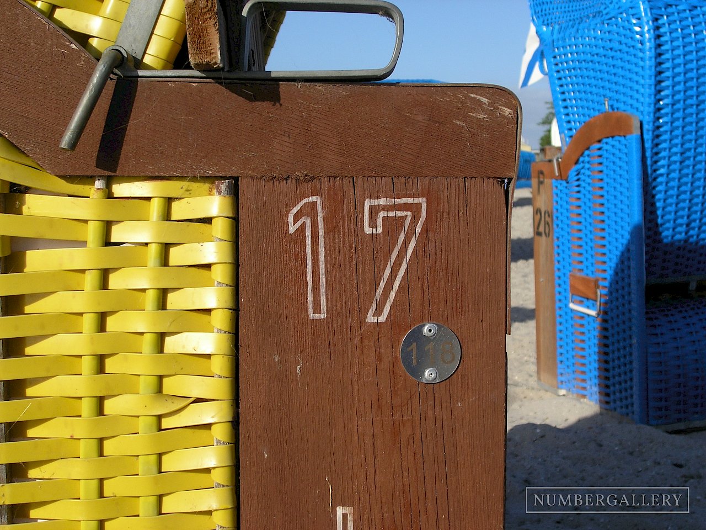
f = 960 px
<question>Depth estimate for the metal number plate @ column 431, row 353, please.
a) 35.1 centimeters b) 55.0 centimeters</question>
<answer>b</answer>
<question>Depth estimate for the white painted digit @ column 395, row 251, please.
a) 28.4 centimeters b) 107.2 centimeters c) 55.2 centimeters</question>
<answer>c</answer>
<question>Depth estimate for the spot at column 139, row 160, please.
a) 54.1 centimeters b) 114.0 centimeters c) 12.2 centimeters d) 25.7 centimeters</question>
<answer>a</answer>
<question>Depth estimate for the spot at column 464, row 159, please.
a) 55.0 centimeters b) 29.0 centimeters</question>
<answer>a</answer>
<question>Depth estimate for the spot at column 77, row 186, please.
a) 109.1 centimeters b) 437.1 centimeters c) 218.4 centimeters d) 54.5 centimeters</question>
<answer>d</answer>
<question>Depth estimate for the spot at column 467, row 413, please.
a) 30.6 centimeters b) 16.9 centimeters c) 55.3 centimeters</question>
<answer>c</answer>
